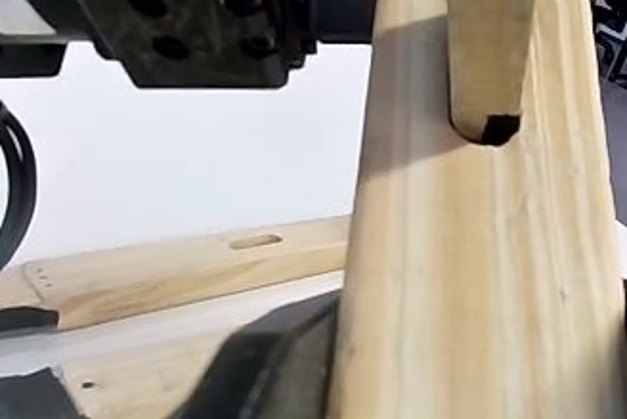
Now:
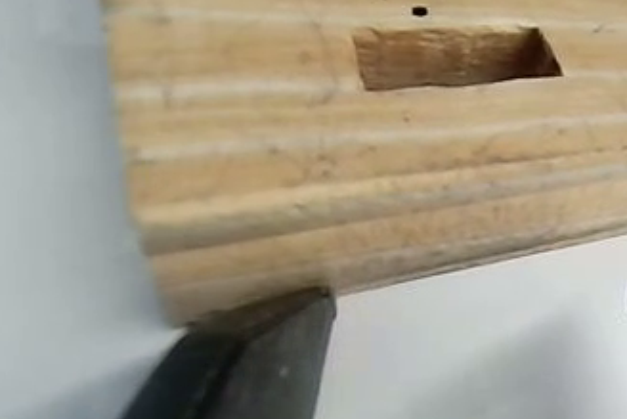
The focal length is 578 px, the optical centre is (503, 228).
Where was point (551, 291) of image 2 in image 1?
out of view
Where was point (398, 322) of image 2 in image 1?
out of view
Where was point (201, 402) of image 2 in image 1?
on the gripper
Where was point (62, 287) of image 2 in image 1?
out of view
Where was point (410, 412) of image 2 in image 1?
out of view
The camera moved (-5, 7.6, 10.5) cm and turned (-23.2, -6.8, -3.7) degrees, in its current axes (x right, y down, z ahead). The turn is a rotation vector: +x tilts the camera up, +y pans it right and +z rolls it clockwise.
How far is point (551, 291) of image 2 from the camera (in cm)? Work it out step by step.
Match in image 1: out of view, so can't triangulate
Estimated depth: about 12.5 cm
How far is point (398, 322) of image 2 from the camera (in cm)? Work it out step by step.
Match in image 1: out of view, so can't triangulate
Estimated depth: about 11.2 cm
